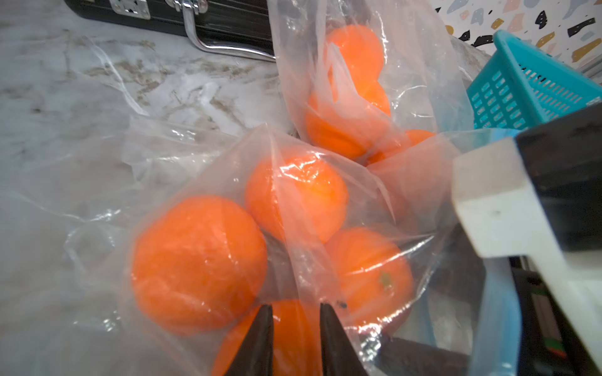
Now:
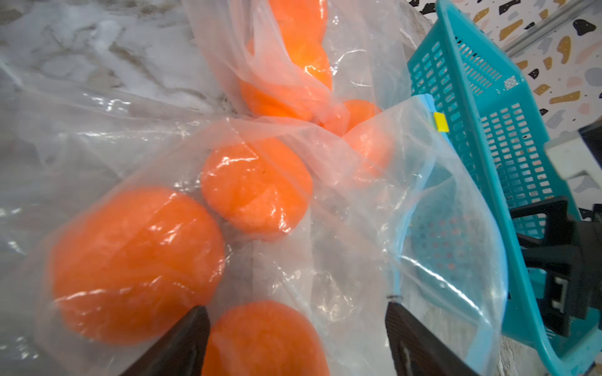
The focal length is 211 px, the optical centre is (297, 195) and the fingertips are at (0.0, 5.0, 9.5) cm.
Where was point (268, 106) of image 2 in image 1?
[335, 137]
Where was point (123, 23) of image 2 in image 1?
[220, 83]
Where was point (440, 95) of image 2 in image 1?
[507, 121]
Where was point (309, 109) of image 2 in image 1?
[371, 139]
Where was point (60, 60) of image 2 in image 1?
[178, 112]
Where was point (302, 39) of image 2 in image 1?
[367, 82]
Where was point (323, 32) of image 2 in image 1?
[386, 74]
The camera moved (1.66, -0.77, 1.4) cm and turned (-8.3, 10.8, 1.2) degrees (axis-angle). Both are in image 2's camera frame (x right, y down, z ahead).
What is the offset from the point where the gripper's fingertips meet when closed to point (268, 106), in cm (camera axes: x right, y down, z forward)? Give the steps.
Same point in image 1: (335, 137)
Lens distortion: small
Corrected for the turn = (335, 137) rotated by (8.3, -10.8, -1.2) degrees = (294, 103)
Disparity in x = 294 - 268 = 26 px
Pixels from centre = 294 - 297 = -3 px
Depth = (focal length * move right - pixels from centre * move ahead) / disparity = (211 * 1.66 - (-3) * 1.4) / 26 = (350.26 - (-4.2)) / 26 = 354.46 / 26 = 13.6 cm
Right of the camera ~ -1.9 cm
Down from the camera ~ -5.4 cm
From the fingertips = (right, down, depth) - fingertips = (-1.9, -5.4, 13.6) - (0.0, 5.0, 9.5) = (-1.9, -10.4, 4.1) cm
Is that point where the fingertips would close? no
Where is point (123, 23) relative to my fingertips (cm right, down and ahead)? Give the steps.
Same point in image 1: (220, 83)
Lens distortion: small
Corrected for the turn = (220, 83) rotated by (8.3, -10.8, -1.2) degrees = (157, 28)
Disparity in x = 157 - 123 = 34 px
Pixels from centre = 157 - 297 = -140 px
Depth = (focal length * move right - pixels from centre * move ahead) / disparity = (211 * 1.66 - (-140) * 1.4) / 34 = (350.26 - (-196)) / 34 = 546.26 / 34 = 16.1 cm
Right of the camera ~ -13.2 cm
Down from the camera ~ -12.3 cm
From the fingertips = (right, down, depth) - fingertips = (-13.2, -12.3, 16.1) - (0.0, 5.0, 9.5) = (-13.2, -17.3, 6.6) cm
Is that point where the fingertips would close? no
